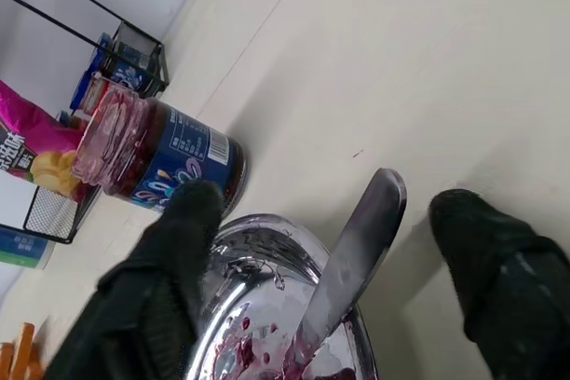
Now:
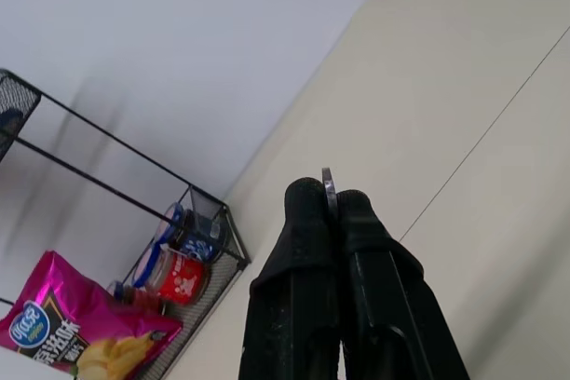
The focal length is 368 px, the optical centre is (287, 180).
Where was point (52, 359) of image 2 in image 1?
[7, 166]
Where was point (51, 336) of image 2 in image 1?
[1, 145]
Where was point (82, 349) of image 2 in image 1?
[32, 158]
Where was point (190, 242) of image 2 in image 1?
[119, 70]
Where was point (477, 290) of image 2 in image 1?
[277, 60]
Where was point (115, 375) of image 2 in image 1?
[66, 183]
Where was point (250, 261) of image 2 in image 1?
[167, 83]
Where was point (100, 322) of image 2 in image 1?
[43, 136]
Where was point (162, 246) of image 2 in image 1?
[94, 74]
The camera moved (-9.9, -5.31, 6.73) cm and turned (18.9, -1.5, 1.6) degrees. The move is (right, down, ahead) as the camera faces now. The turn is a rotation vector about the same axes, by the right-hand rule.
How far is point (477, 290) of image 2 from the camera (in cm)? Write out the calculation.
Same point in image 1: (277, 60)
Lens distortion: small
Without the rotation = (277, 60) rotated by (-18.9, 1.5, -1.6) degrees = (285, 186)
Shift in x = 285 - 477 = -192 px
Pixels from centre = 285 - 287 = -2 px
Depth = (focal length · move right - pixels from centre · move ahead) / shift = (368 · (-9.9) - (-2) · 6.73) / (-192) = (-3643.2 - (-13.46)) / (-192) = -3629.74 / (-192) = 18.9 cm
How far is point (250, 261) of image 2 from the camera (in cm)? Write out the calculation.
Same point in image 1: (167, 83)
Lens distortion: small
Without the rotation = (167, 83) rotated by (-18.9, 1.5, -1.6) degrees = (180, 210)
Shift in x = 180 - 250 = -70 px
Pixels from centre = 180 - 287 = -107 px
Depth = (focal length · move right - pixels from centre · move ahead) / shift = (368 · (-9.9) - (-107) · 6.73) / (-70) = (-3643.2 - (-720.11)) / (-70) = -2923.09 / (-70) = 41.8 cm
